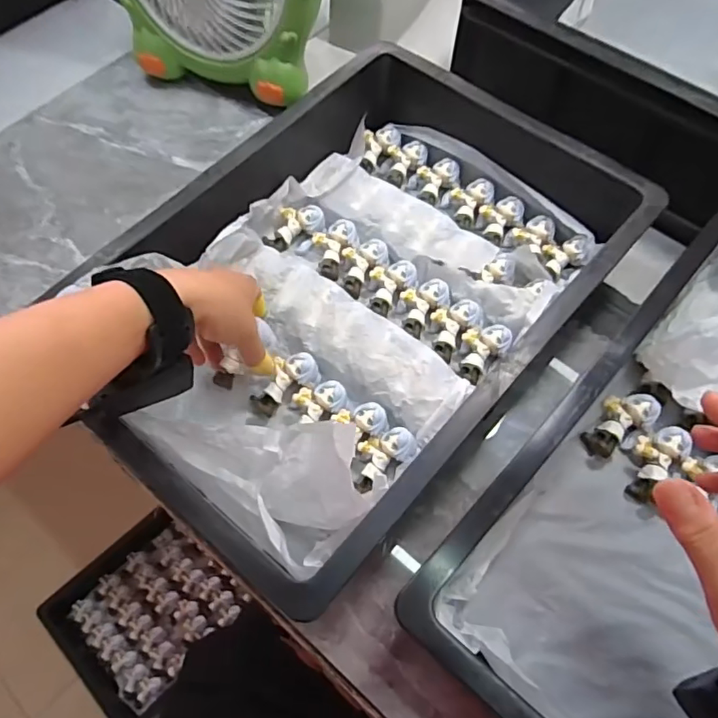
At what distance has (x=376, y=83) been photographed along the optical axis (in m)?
0.545

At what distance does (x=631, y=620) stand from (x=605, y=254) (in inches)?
10.81

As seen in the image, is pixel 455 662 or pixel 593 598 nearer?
pixel 455 662

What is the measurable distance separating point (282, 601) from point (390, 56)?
492 mm

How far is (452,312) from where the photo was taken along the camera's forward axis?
47.5 centimetres

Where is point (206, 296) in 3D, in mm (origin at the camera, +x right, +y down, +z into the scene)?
(-95, -36, 330)

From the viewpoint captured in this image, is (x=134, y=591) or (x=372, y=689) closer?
(x=372, y=689)

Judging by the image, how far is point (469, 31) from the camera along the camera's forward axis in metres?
0.578

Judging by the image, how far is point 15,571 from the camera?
1290 mm

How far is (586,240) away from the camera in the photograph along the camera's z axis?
50.5 centimetres

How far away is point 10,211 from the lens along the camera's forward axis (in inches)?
22.03

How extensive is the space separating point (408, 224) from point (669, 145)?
0.752ft

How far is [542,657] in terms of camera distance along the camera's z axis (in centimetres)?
34.8

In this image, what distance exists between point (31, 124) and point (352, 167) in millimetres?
391

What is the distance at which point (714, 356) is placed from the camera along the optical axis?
418mm

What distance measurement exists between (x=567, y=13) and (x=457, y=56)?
0.206 metres

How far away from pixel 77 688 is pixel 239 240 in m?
1.032

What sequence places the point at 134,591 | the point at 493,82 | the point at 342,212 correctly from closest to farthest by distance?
the point at 342,212, the point at 493,82, the point at 134,591

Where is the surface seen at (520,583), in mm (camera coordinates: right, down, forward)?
(119, 168, 376)

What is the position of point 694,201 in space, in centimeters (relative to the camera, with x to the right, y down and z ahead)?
(28.4, -12.8, 48.5)

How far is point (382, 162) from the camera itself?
57.7cm

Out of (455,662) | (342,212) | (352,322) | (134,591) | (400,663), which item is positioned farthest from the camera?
(134,591)

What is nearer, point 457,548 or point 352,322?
point 457,548
